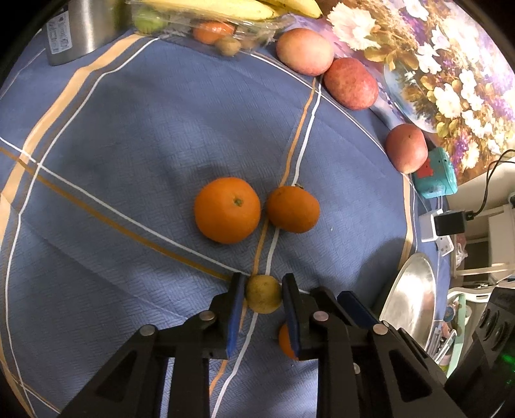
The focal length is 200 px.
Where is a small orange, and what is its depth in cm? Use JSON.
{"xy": [228, 206], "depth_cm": 10.3}
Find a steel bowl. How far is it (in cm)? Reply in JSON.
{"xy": [410, 305], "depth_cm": 23.2}
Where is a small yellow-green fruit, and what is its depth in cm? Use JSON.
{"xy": [263, 295], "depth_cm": 11.5}
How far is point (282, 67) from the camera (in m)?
0.181
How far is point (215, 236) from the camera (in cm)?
11.0
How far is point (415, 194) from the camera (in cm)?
27.8
